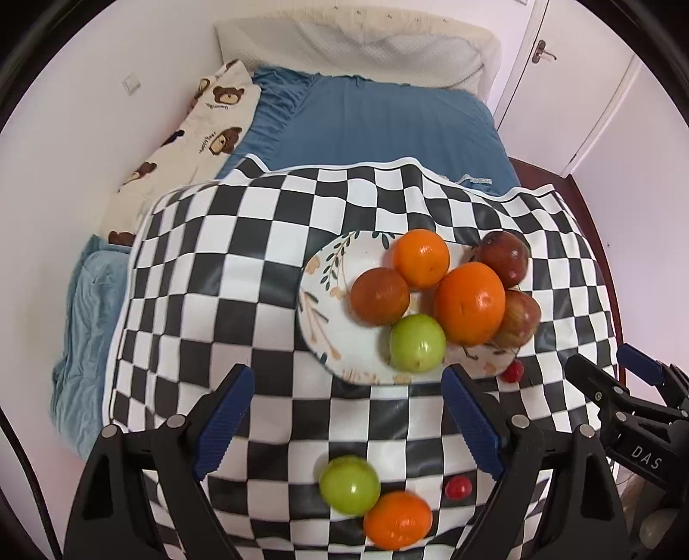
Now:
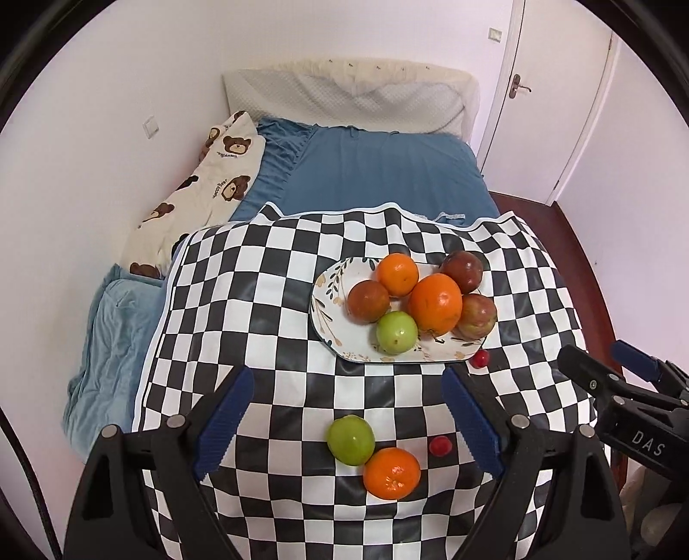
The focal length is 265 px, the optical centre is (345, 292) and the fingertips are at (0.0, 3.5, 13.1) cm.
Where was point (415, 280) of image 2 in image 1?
[444, 268]
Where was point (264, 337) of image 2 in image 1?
[234, 349]
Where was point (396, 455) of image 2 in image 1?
[406, 504]
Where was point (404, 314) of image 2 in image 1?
[429, 320]
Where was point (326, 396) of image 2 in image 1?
[319, 425]
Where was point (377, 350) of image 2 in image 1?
[388, 363]
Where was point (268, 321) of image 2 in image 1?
[240, 325]
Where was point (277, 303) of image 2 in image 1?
[252, 297]
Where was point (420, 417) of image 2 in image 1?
[438, 452]
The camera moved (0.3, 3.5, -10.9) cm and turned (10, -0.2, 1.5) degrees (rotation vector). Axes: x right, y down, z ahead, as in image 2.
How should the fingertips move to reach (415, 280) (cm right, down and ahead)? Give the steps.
Same point in image 1: (444, 268)
Lens distortion: small
Corrected for the turn = (444, 268) rotated by (-10, 0.2, -1.5) degrees = (445, 312)
Disparity in y = 312 - 280 = 32 px
Pixels from centre = 312 - 292 = 20 px
Depth = (focal length * move down - pixels from centre * move ahead) / disparity = (265 * 3.5 - 20 * (-10.9)) / 32 = (927.5 - (-218)) / 32 = 1145.5 / 32 = 35.8 cm
Right of the camera ≈ 9.7 cm
Down from the camera ≈ -1.7 cm
From the fingertips = (right, down, depth) - fingertips = (9.7, -1.7, 35.8) - (0.0, 3.5, 13.1) = (9.7, -5.2, 22.7) cm
Between the fingers? no
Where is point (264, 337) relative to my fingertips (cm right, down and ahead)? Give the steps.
Same point in image 1: (234, 349)
Lens distortion: small
Corrected for the turn = (234, 349) rotated by (-10, 0.2, -1.5) degrees = (231, 403)
Disparity in y = 403 - 337 = 66 px
Pixels from centre = 403 - 292 = 111 px
Depth = (focal length * move down - pixels from centre * move ahead) / disparity = (265 * 3.5 - 111 * (-10.9)) / 66 = (927.5 - (-1209.9)) / 66 = 2137.4 / 66 = 32.4 cm
Right of the camera ≈ -10.3 cm
Down from the camera ≈ 5.8 cm
From the fingertips = (right, down, depth) - fingertips = (-10.3, 5.8, 32.4) - (0.0, 3.5, 13.1) = (-10.3, 2.3, 19.3) cm
Between the fingers? no
